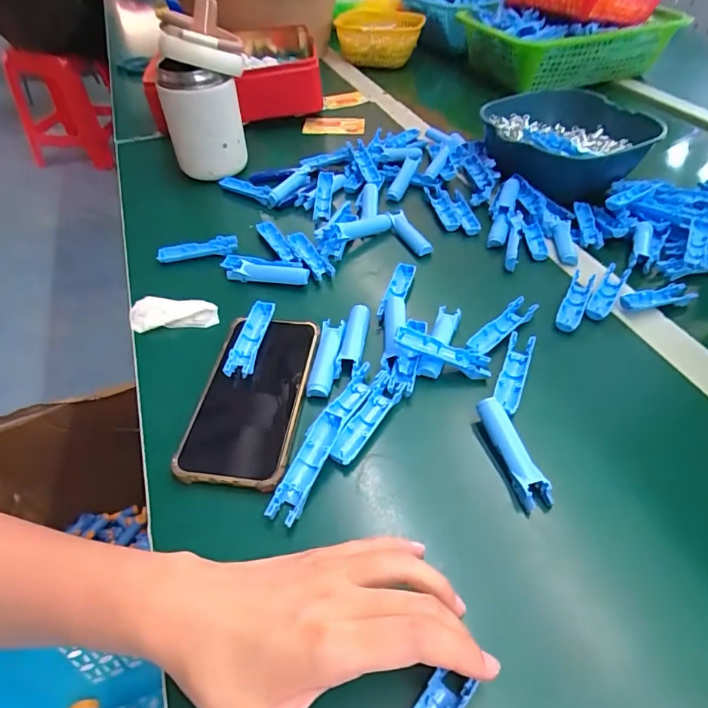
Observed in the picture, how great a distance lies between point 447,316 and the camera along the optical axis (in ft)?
1.294

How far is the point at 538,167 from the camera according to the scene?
54.2cm

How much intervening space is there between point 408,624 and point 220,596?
0.292 feet

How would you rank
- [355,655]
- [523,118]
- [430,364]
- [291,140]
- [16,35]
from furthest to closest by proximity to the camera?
[16,35] > [291,140] > [523,118] > [430,364] > [355,655]

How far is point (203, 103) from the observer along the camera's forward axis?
0.502m

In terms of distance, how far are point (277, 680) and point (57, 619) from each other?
4.83 inches

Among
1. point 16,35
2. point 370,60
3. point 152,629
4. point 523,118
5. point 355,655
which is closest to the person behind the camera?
point 355,655

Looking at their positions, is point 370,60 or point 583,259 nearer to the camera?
point 583,259

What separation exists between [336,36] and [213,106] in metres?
0.714

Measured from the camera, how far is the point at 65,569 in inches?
9.89

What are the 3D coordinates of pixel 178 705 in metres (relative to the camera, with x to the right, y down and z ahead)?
(-0.083, 0.165, 0.221)

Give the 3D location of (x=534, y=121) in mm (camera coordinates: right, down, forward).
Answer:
(243, -313, 633)

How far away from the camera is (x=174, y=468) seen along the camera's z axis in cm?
30.4

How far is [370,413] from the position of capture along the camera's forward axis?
339 millimetres

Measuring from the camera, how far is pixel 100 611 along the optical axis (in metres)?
0.229

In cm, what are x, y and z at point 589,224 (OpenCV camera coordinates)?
(25.8, -14.2, 51.5)

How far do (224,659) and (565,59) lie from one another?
39.71 inches

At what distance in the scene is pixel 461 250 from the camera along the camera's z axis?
0.500 metres

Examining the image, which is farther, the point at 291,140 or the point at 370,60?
the point at 370,60

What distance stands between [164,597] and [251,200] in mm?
457

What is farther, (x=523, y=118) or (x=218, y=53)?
(x=523, y=118)

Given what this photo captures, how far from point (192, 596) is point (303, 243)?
34.6 cm

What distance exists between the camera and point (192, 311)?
0.416 m
